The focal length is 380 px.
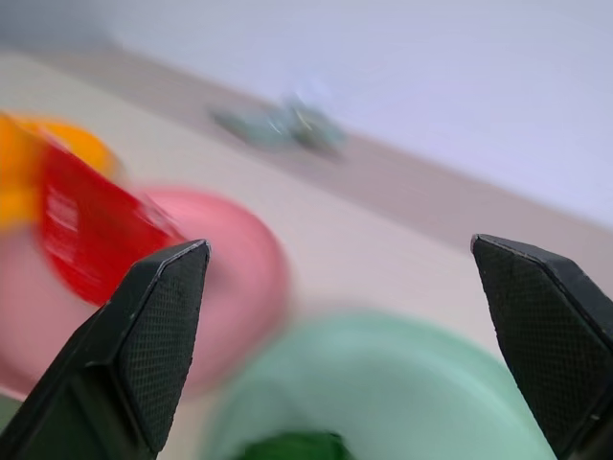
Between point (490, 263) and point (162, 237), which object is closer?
point (490, 263)

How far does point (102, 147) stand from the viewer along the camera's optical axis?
44.2cm

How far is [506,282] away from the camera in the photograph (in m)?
0.09

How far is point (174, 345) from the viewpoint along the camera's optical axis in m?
0.08

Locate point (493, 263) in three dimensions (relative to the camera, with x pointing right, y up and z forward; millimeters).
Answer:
(46, -8, 91)

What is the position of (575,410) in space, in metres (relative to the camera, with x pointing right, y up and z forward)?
(0.047, -0.031, 0.064)

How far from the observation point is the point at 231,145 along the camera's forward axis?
1.763 ft

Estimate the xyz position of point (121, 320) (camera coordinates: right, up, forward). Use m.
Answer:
(-0.030, -0.015, 0.062)

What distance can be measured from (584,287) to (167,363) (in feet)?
0.26

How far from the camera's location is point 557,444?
6.7 centimetres

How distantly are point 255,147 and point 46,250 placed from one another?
0.34 m

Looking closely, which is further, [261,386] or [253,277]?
[253,277]

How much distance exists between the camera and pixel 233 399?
0.668 ft

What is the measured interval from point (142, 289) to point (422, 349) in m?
0.23

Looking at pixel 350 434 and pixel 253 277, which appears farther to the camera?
pixel 253 277

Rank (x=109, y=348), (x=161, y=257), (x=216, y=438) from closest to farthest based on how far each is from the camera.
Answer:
(x=109, y=348), (x=161, y=257), (x=216, y=438)

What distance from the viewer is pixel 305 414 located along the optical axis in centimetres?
20.2

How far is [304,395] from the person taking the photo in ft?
0.69

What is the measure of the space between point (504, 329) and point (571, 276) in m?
0.02

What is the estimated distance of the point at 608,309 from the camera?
0.206ft

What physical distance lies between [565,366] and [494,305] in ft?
0.08

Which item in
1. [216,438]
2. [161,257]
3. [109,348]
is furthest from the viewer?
[216,438]

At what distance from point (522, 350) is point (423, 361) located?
189 mm
